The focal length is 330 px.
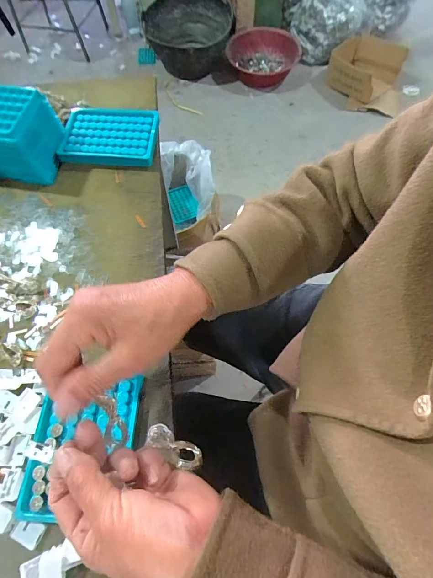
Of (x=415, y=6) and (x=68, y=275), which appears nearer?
(x=68, y=275)

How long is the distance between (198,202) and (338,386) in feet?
2.789

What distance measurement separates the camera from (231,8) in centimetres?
146.2

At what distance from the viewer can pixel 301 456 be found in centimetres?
35.5

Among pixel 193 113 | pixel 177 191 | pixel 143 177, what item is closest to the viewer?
pixel 143 177

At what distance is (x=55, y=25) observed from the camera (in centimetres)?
163.5

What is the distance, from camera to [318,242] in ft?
0.951

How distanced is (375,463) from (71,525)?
0.646 ft

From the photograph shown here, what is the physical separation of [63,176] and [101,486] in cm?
40.6

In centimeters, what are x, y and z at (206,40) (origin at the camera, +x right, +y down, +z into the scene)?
(-4.9, -125.0, 164.8)

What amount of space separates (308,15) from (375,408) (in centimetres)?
185.1

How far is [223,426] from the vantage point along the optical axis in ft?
1.642

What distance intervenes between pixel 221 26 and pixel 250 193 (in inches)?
33.79

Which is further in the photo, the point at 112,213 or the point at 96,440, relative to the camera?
the point at 112,213

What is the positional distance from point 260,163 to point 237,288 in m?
1.268

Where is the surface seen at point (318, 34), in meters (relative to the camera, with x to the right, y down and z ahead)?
(0.474, -1.187, 1.528)

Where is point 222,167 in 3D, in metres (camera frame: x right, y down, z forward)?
(0.024, -0.511, 1.373)

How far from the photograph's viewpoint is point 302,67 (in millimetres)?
1564

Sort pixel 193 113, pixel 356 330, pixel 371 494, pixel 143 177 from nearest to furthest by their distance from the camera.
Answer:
1. pixel 371 494
2. pixel 356 330
3. pixel 143 177
4. pixel 193 113

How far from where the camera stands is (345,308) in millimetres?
265

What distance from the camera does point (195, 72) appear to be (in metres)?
1.547

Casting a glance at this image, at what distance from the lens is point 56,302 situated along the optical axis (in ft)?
1.242

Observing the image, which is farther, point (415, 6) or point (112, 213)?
point (415, 6)
